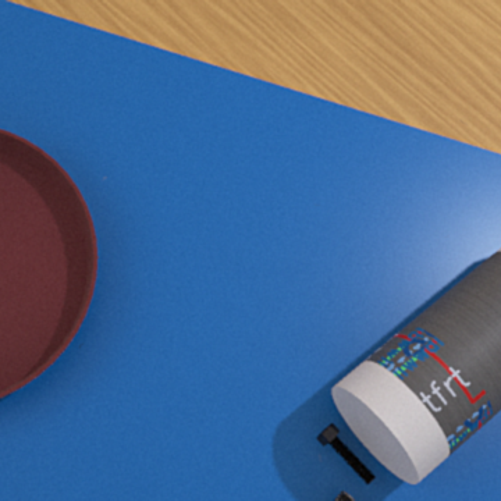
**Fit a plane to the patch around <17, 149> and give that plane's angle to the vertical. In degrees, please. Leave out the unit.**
15

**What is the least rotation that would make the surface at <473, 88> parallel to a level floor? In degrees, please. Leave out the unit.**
0

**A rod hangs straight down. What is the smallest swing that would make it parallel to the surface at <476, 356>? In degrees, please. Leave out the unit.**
89

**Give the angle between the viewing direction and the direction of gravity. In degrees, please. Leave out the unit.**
17

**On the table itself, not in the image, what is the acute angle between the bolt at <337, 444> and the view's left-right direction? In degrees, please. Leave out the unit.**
46

